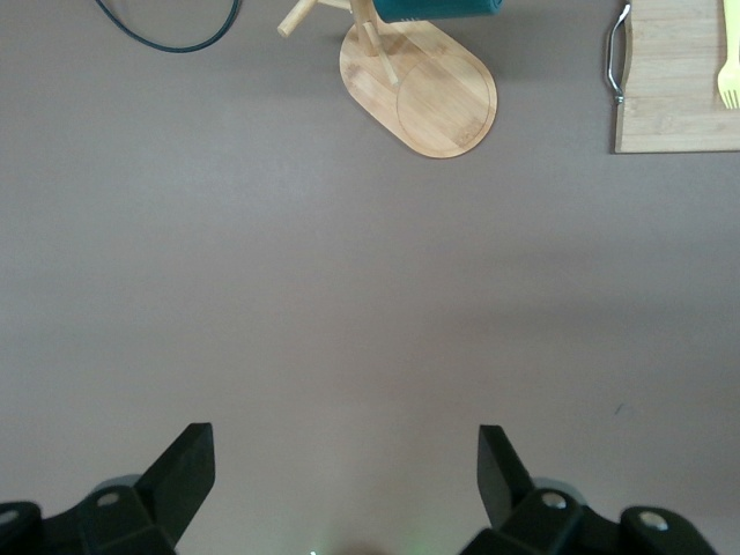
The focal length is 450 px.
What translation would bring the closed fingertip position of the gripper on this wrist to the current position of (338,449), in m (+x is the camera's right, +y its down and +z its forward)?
(-0.043, 0.190, 0.513)

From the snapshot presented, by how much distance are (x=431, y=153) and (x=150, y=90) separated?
0.388m

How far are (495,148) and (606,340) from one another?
0.310m

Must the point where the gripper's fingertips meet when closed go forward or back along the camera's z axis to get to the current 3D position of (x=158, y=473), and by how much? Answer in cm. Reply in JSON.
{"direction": "back", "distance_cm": 4.6}

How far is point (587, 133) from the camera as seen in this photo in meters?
0.582

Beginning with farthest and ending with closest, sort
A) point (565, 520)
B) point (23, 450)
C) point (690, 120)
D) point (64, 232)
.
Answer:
1. point (23, 450)
2. point (64, 232)
3. point (690, 120)
4. point (565, 520)

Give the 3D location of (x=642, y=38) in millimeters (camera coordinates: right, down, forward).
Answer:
(329, -299, 544)

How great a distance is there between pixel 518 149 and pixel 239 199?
0.382 metres

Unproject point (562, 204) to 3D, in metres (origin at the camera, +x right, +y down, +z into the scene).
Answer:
(0.253, -0.105, 0.599)

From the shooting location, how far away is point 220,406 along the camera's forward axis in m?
0.674

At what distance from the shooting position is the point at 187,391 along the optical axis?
0.673 metres

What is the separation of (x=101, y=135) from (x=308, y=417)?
1.625 ft

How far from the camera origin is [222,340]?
656 mm

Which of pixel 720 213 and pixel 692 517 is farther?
pixel 692 517

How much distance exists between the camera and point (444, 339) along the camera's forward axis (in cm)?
63.9

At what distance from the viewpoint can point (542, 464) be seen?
26.18 inches

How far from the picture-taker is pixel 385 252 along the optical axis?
24.50 inches

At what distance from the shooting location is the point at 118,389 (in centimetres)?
67.8

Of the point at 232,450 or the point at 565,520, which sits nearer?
the point at 565,520

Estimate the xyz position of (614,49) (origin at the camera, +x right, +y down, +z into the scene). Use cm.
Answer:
(30.4, -29.4, 56.0)

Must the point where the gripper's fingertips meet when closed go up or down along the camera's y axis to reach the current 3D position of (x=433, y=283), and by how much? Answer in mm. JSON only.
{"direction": "up", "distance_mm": 60}

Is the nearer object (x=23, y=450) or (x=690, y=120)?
(x=690, y=120)

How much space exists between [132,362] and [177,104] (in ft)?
1.246

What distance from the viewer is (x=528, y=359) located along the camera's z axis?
638mm

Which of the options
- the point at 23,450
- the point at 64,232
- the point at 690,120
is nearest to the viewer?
the point at 690,120

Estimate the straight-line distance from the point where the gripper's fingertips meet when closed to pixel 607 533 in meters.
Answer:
0.090

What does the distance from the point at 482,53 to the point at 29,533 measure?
2.056 feet
